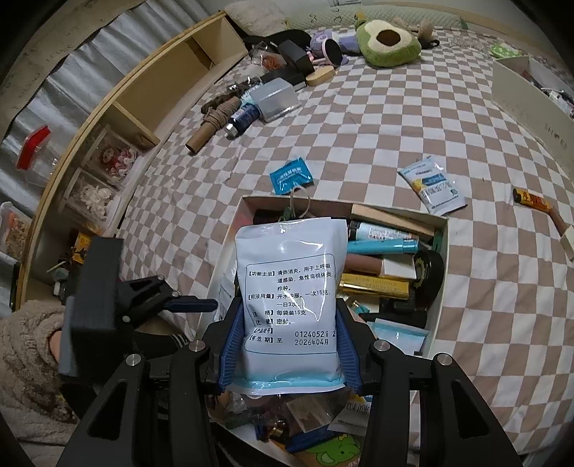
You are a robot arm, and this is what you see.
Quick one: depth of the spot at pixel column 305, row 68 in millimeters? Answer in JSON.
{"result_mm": 459}
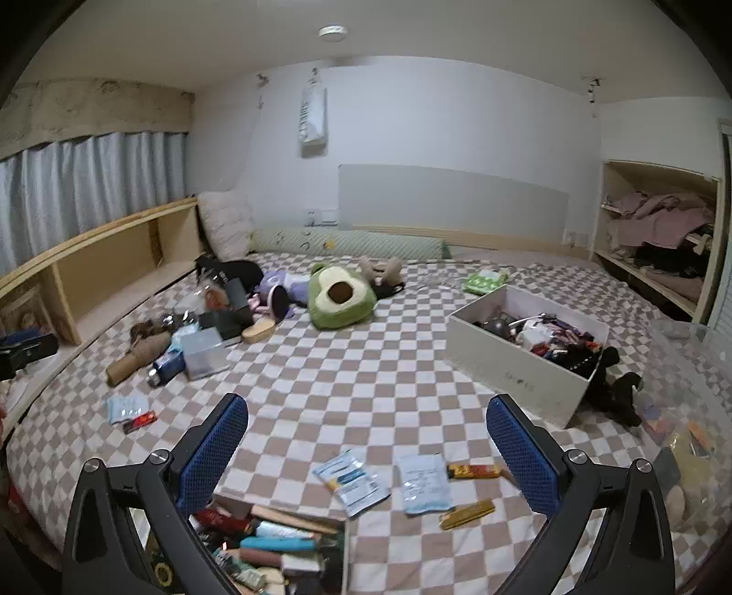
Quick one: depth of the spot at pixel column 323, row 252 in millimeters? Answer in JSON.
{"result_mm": 1223}
